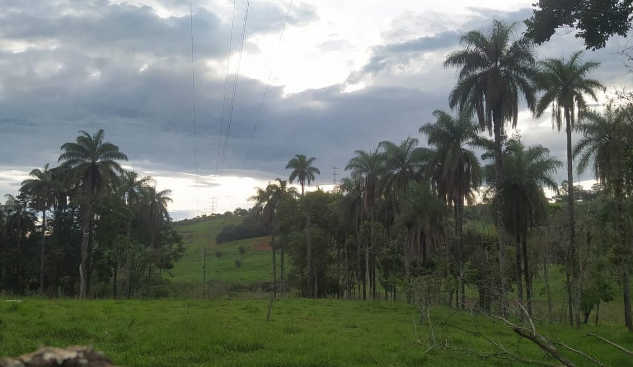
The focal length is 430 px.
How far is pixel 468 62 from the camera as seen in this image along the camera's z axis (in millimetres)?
29938

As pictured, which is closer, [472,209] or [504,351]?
[504,351]

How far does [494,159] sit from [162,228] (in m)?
44.1

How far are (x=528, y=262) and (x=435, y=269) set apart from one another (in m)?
7.70

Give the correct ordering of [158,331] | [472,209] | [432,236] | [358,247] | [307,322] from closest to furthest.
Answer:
1. [158,331]
2. [307,322]
3. [432,236]
4. [358,247]
5. [472,209]

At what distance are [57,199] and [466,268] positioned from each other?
46.4 meters

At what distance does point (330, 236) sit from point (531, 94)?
1249 inches

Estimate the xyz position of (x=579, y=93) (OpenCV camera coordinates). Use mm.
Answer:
(17090, -5817, 28000)

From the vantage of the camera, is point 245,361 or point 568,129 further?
point 568,129

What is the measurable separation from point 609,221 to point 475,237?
18734 mm

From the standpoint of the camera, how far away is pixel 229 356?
11.1m

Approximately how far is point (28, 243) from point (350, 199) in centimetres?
3975

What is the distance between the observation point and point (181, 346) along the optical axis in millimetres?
11891

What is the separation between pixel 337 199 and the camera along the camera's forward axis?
54.1m

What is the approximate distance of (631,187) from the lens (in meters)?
14.4

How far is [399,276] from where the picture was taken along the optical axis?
3506cm

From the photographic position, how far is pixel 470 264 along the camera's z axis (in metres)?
36.0

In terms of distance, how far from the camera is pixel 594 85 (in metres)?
27.8

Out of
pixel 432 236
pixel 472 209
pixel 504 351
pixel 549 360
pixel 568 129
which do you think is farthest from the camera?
pixel 472 209

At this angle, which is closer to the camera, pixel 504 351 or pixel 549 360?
pixel 504 351

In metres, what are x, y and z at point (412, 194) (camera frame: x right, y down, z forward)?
(7.63, 0.91, 34.38)

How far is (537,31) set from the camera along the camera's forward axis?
447 inches

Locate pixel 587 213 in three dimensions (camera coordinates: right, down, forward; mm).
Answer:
(14266, 1566, 22750)
